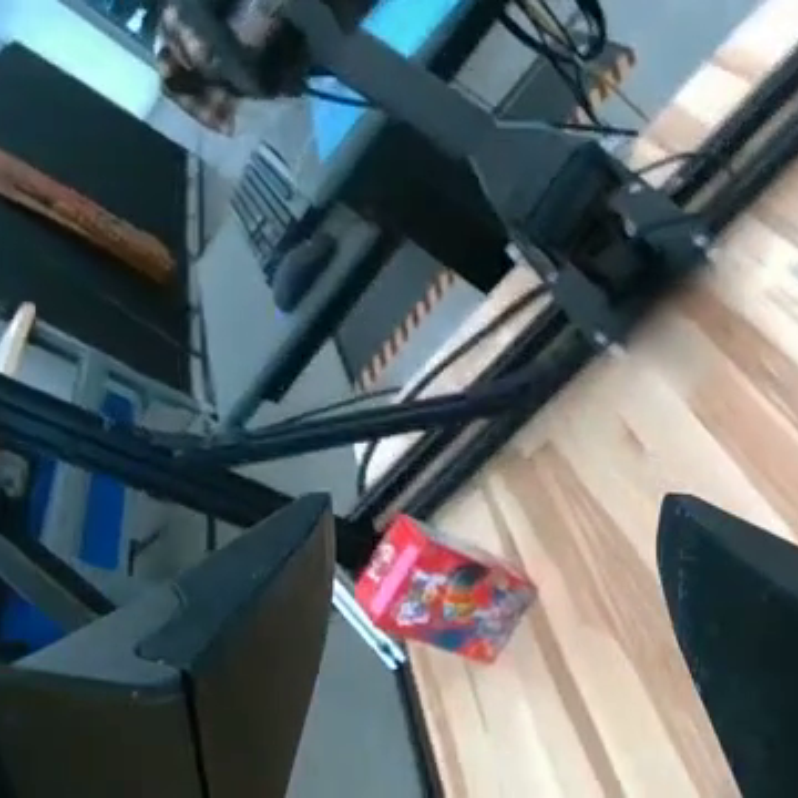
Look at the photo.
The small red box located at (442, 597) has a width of 7.9 centimeters.
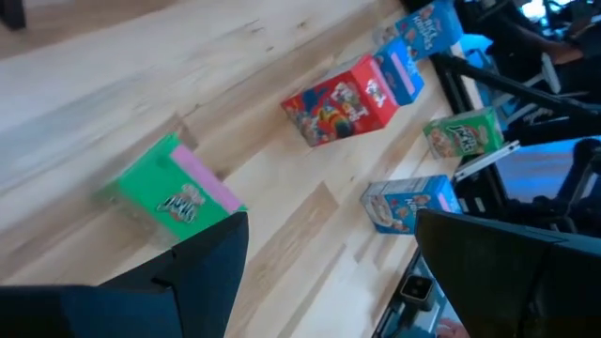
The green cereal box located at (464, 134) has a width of 8.0 centimeters.
